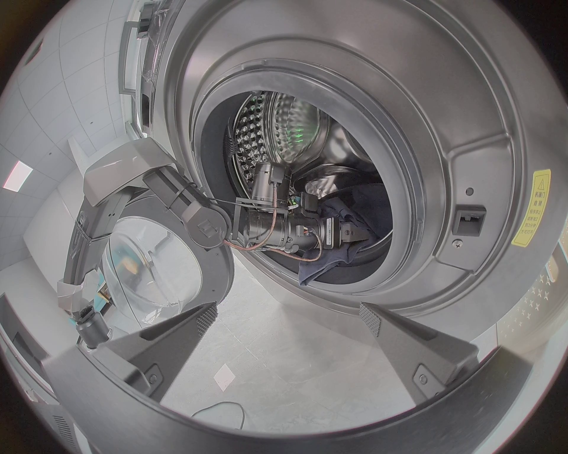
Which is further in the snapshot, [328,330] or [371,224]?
[328,330]

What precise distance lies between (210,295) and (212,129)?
404 mm

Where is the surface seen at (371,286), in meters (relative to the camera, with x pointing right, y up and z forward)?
(0.107, -0.074, 0.166)

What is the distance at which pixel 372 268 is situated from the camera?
187 mm

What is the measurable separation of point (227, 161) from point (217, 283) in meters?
0.302

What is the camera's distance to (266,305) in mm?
649

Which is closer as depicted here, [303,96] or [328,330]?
[303,96]

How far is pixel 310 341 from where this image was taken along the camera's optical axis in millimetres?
441

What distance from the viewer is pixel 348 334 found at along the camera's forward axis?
1.254 feet

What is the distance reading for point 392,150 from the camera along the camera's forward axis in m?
0.071

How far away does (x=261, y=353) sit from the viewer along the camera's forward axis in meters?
0.467

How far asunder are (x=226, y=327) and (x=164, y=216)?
0.618 m

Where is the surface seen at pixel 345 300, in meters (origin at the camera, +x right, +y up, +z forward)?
(0.104, -0.128, 0.236)

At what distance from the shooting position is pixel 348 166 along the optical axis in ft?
1.175

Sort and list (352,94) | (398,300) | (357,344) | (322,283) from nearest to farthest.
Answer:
(352,94) → (398,300) → (322,283) → (357,344)

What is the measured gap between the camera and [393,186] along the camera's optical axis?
8.3 cm

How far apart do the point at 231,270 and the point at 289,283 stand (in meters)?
0.152

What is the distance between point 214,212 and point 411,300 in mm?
261

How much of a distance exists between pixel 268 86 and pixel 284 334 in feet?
2.145

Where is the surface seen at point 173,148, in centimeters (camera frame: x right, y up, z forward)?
(-21.0, 14.7, 23.4)

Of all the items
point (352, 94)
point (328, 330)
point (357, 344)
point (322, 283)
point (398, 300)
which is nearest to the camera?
point (352, 94)

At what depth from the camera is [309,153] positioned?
401mm

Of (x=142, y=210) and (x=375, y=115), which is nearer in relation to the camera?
(x=375, y=115)
